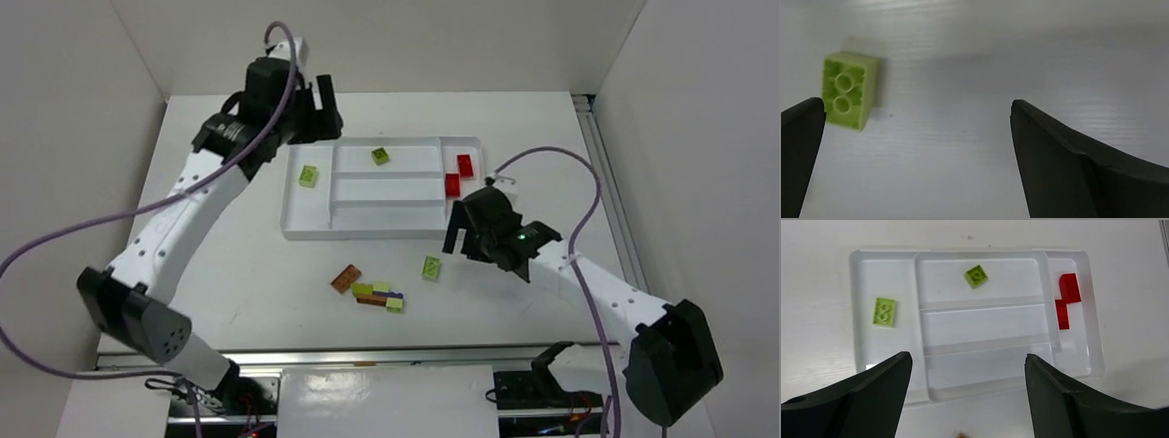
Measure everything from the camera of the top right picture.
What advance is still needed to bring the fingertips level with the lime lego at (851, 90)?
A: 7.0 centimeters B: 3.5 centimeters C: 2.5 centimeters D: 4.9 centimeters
D
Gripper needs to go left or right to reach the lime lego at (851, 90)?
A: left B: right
A
